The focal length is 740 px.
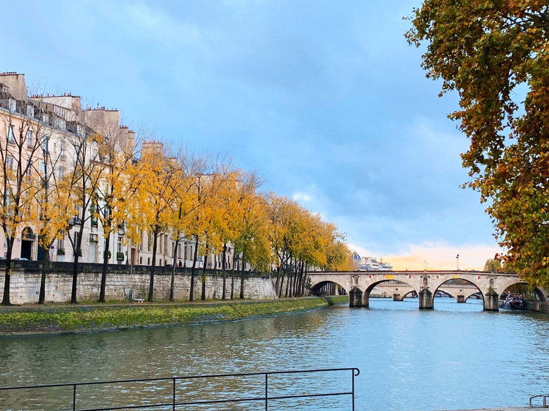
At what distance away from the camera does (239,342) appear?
43908mm

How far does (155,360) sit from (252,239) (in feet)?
139

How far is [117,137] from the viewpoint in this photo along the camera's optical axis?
5573 centimetres

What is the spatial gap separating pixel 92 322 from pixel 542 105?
36.2 metres

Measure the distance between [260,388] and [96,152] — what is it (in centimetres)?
3764

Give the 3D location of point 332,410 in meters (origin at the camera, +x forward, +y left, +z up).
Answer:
(22.20, -1.74, -6.17)

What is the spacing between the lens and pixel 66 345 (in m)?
38.8

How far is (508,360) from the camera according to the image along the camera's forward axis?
131 ft

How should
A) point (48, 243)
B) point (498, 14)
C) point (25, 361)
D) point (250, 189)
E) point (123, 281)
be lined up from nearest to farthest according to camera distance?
point (498, 14), point (25, 361), point (48, 243), point (123, 281), point (250, 189)

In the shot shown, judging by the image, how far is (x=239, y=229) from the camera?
2757 inches

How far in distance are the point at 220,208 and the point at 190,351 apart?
29389 millimetres

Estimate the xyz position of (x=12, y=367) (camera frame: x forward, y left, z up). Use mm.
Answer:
(29622, 10723, -6637)

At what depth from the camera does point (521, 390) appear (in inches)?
1121

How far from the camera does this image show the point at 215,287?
79.1 m

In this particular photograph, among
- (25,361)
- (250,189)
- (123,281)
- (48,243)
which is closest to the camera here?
(25,361)

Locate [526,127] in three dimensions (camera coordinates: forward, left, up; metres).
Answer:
(20.52, -6.86, 2.12)

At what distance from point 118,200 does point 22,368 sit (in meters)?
25.1

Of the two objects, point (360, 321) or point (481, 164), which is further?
point (360, 321)

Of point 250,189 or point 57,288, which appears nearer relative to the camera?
point 57,288

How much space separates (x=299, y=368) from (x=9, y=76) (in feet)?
166

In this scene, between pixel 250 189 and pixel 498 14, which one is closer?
pixel 498 14

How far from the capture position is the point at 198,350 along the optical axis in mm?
38368

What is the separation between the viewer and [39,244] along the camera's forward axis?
48672 millimetres
